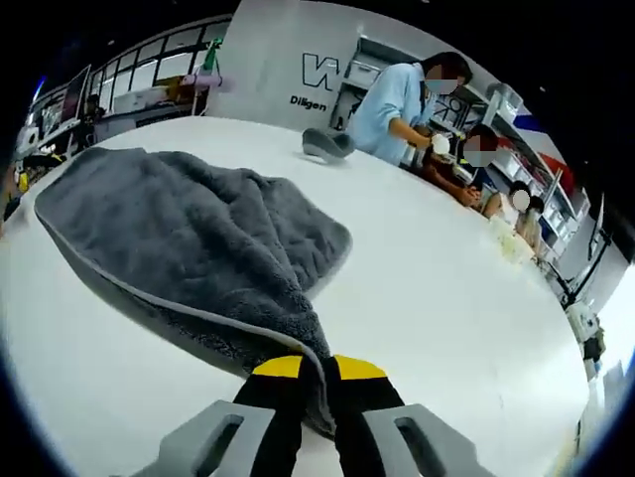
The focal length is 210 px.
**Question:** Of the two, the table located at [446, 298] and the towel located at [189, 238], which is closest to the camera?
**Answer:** towel

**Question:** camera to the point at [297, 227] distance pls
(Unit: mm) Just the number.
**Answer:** 240

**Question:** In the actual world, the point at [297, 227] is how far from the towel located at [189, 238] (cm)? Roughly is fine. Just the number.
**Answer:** 12

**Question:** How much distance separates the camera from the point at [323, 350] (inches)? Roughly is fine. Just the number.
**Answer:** 4

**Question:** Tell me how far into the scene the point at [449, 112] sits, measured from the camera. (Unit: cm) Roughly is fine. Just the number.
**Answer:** 177

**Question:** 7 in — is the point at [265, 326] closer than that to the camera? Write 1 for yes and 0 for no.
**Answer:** 1

